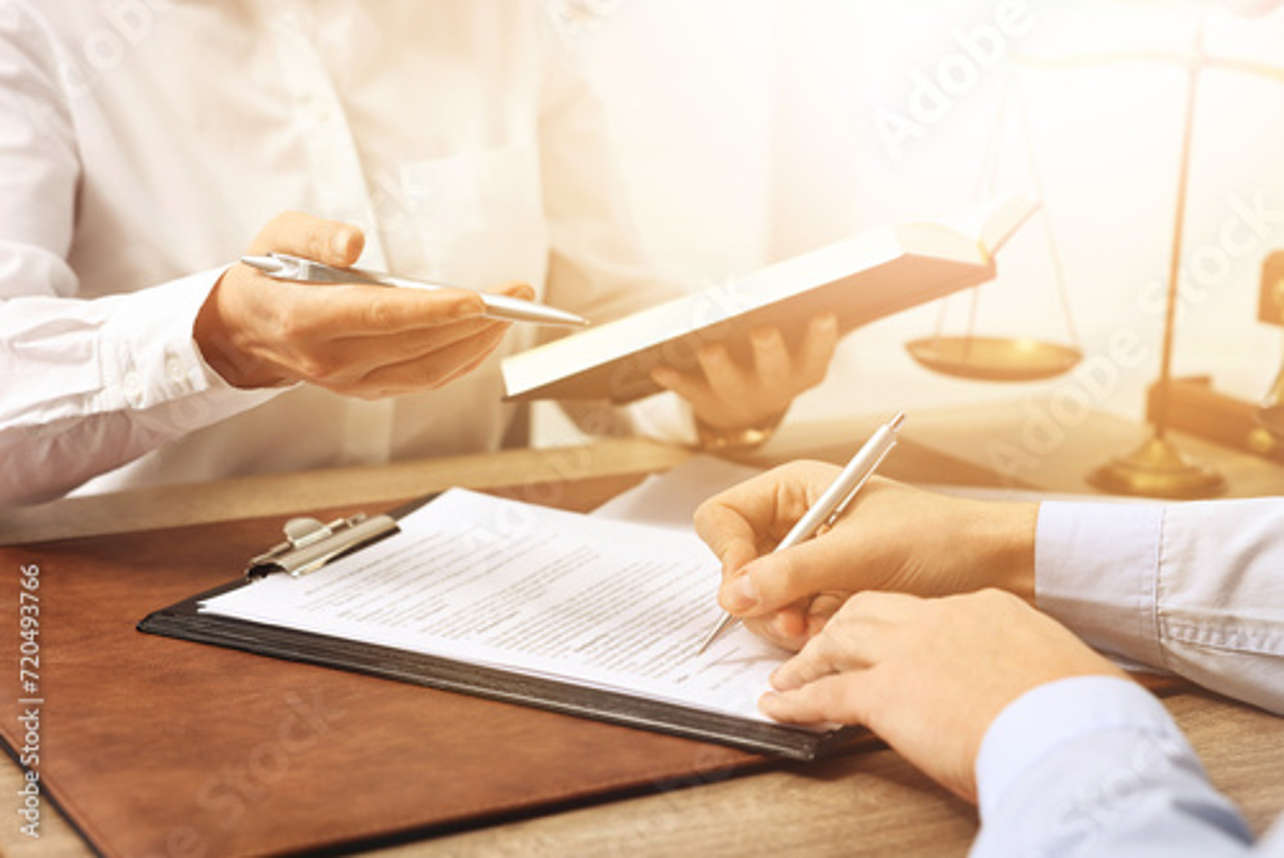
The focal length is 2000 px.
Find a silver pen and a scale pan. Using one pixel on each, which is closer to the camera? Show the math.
Silver pen: pixel (381, 278), depth ≈ 89.1 cm
Scale pan: pixel (992, 358), depth ≈ 124.0 cm
Compare the depths: 89.1 < 124.0
Closer to the camera: silver pen
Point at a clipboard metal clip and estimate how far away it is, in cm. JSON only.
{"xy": [319, 543], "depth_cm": 91.6}
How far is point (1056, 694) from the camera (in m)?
0.697
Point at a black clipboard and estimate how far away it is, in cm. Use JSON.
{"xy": [458, 671], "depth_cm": 79.6}
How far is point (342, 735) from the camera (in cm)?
75.3
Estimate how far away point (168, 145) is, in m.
1.154
